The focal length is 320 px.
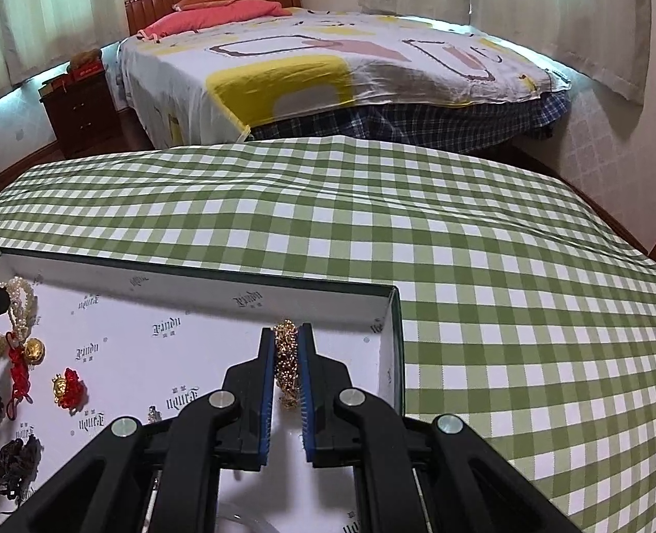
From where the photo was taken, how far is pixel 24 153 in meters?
1.40

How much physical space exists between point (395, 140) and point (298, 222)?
0.40 m

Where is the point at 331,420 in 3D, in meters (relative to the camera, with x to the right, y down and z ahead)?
(0.002, 0.038, 0.072)

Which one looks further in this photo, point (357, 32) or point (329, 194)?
point (357, 32)

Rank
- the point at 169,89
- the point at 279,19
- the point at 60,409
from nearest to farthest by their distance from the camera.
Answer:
the point at 60,409, the point at 169,89, the point at 279,19

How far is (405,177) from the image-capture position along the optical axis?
32.5cm

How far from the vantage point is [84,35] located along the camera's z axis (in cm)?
118.7

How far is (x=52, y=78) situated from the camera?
1116 mm

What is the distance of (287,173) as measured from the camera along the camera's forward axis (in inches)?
12.39

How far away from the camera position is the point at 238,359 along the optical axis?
6.34 inches

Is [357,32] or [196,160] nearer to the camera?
[196,160]

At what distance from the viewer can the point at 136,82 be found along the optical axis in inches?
35.29

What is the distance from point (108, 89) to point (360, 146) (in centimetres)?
196.3

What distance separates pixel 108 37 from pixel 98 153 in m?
0.87

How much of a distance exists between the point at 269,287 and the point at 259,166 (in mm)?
207

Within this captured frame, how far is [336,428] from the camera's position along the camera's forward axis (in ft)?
0.23

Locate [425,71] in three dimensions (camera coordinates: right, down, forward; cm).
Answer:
(20.4, -37.4, 51.2)

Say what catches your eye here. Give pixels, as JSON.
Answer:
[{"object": "gold chain", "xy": [286, 362]}]
